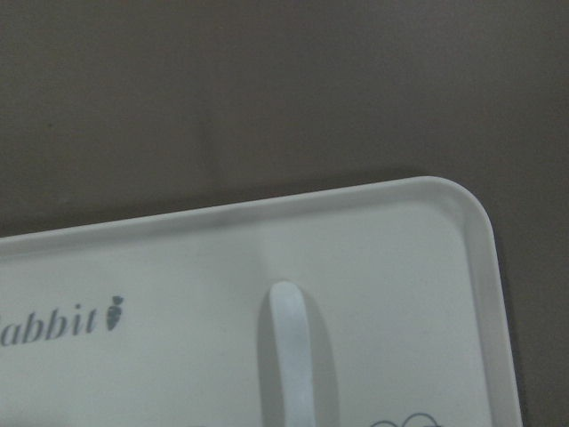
Question: What is the distance between the camera and the point at (306, 363)?
Options: 863 millimeters | 430 millimeters | 214 millimeters | 1732 millimeters
Answer: 214 millimeters

Question: At what distance from the camera does the point at (297, 119) appear?
Options: 371 millimeters | 622 millimeters | 132 millimeters | 221 millimeters
Answer: 221 millimeters

Question: Depth reading at the point at (115, 365)?
Options: 144 millimeters | 209 millimeters | 302 millimeters
Answer: 209 millimeters

Question: Estimate depth: the point at (475, 261).
Options: 220 millimeters | 484 millimeters
Answer: 220 millimeters

Question: Let me check the distance from the point at (115, 365) to the point at (306, 363).
Options: 49 millimeters | 97 millimeters
Answer: 97 millimeters

Question: Depth reading at the point at (58, 258)?
Options: 106 millimeters | 28 millimeters | 208 millimeters | 54 millimeters
Answer: 208 millimeters

Question: Give me the range from the camera to the point at (372, 399).
Options: 379 millimeters | 215 millimeters
Answer: 215 millimeters

